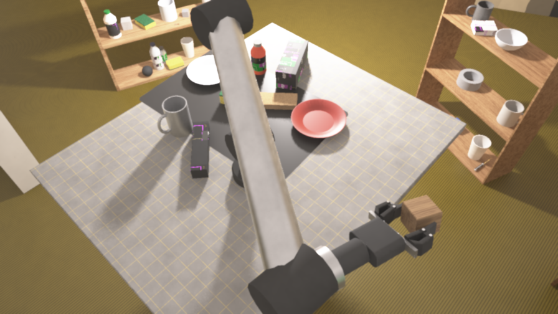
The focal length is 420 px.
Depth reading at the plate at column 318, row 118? About 1.36 m
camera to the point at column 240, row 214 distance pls About 1.13 m
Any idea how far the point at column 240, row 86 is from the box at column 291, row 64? About 0.71 m
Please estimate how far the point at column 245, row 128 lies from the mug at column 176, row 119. About 0.60 m
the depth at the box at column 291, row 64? About 1.43 m
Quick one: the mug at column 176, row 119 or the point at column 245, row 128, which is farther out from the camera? The mug at column 176, row 119
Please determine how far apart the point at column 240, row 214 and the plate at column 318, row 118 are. About 0.43 m
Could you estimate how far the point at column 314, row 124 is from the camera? About 1.34 m
